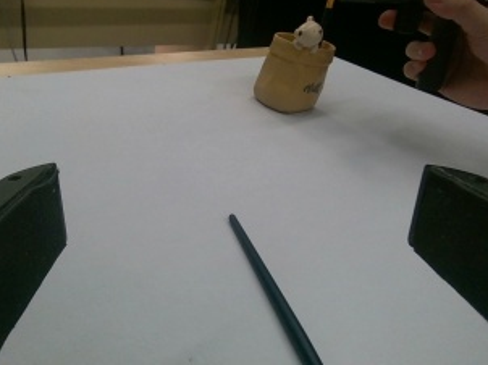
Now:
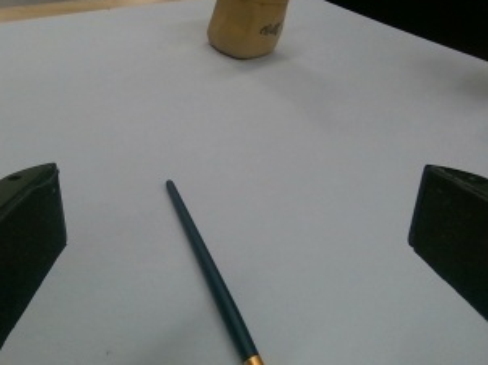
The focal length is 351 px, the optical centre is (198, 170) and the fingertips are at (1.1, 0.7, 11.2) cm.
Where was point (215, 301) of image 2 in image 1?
[275, 310]
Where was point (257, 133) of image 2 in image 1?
[304, 178]
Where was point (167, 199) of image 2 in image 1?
[227, 230]
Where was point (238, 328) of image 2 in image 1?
[297, 331]
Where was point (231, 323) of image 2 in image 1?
[290, 327]
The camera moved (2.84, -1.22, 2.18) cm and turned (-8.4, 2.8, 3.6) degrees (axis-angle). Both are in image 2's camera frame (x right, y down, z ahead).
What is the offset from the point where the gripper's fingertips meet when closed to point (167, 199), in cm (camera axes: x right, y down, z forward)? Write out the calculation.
Match in image 1: (227, 230)
Lens distortion: small
With the camera's turn undone = (227, 230) rotated by (8.4, -2.8, -3.6) degrees = (212, 177)
Parallax in x = 212 − 167 = 45 px
Pixels from centre = 212 − 198 = 14 px
Depth = (focal length × move right − pixels from centre × move ahead) / parallax = (351 × 2.84 − 14 × 2.18) / 45 = (996.84 − 30.52) / 45 = 966.32 / 45 = 21.5 cm
Right of the camera = (x − centre x) × depth / focal length = (167 − 198) × 21.5 / 351 = -1.9 cm
Down from the camera = (y − centre y) × depth / focal length = (199 − 170) × 21.5 / 351 = 1.8 cm
Offset = (right, down, depth) − fingertips = (-1.9, 1.8, 21.5) − (1.1, 0.7, 11.2) = (-3.0, 1.1, 10.3) cm
Between the fingers? no
